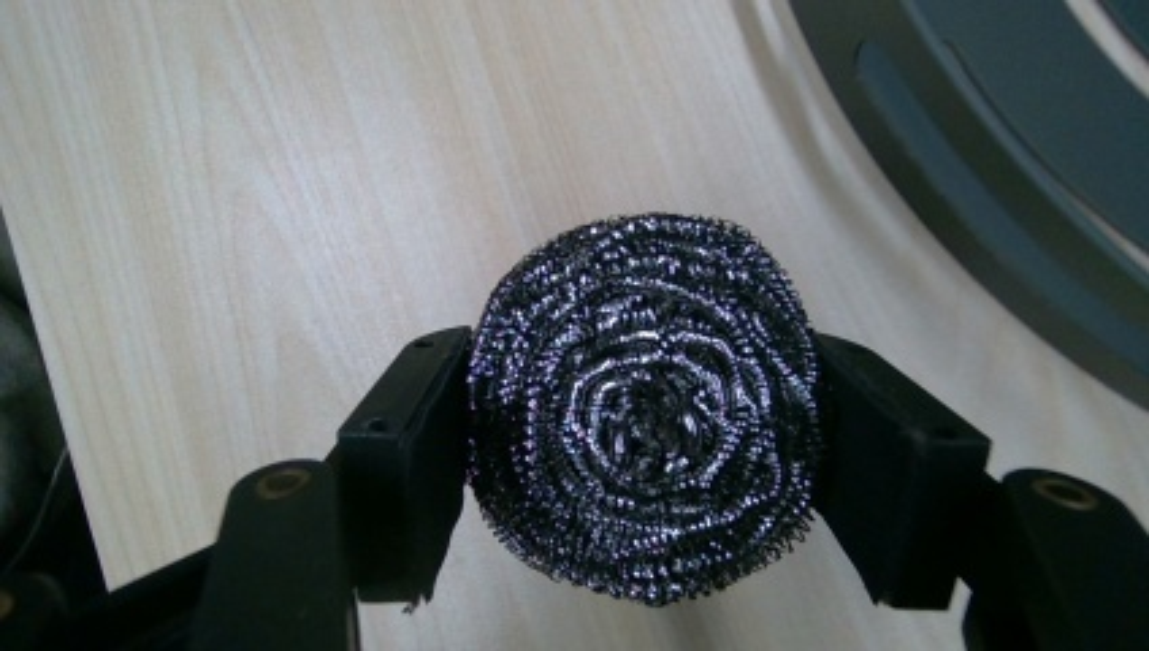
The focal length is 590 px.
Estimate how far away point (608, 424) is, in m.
0.07
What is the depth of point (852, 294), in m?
0.16
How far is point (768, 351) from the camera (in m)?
0.07
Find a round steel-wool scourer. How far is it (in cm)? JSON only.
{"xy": [643, 372], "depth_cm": 7.1}
